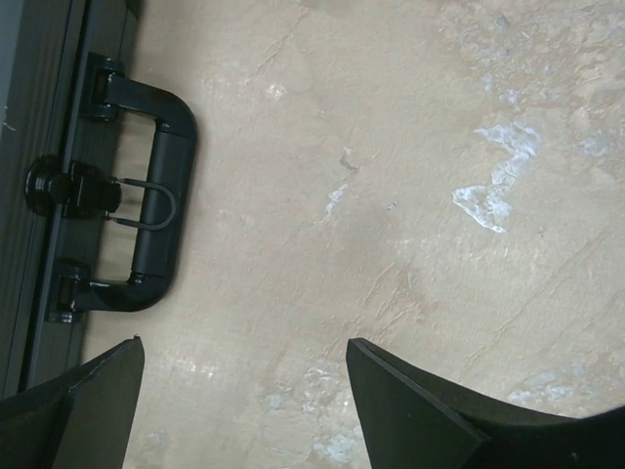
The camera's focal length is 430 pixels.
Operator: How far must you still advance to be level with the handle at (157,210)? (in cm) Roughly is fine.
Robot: 12
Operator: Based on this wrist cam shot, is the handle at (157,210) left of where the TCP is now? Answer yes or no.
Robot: Yes
